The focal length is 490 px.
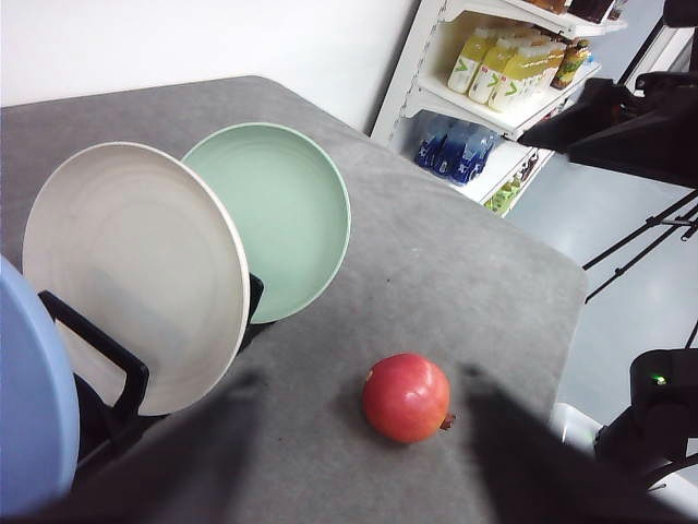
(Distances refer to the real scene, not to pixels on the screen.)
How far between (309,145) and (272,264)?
0.127 meters

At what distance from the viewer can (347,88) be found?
4.723 ft

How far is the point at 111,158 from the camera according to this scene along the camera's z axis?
371 millimetres

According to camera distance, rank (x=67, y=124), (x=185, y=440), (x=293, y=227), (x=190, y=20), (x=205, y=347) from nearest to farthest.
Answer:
(x=185, y=440)
(x=205, y=347)
(x=293, y=227)
(x=67, y=124)
(x=190, y=20)

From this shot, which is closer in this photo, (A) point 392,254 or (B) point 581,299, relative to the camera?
(A) point 392,254

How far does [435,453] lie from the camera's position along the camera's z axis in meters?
0.475

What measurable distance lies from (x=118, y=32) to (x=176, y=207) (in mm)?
520

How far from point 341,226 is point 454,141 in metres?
1.433

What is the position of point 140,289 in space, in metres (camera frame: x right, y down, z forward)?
(-0.178, 0.023, 0.397)

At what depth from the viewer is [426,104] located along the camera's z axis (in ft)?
5.373

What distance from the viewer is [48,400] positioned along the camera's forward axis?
0.238 meters

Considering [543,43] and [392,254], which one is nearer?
[392,254]

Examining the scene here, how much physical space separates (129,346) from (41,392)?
16.2 centimetres

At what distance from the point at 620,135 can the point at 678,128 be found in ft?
0.093

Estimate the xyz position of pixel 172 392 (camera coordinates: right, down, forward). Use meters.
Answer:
(-0.143, 0.099, 0.375)

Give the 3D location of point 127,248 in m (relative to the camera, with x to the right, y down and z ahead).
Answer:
(-0.188, -0.010, 0.396)

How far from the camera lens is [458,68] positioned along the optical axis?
1.604 meters

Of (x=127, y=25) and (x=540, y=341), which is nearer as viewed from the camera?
(x=540, y=341)

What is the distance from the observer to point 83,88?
29.30 inches

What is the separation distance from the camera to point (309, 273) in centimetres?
49.7

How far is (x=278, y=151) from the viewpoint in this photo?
1.682 feet

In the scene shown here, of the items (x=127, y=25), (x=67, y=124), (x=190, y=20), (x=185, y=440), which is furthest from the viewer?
(x=190, y=20)

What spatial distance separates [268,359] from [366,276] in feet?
0.668
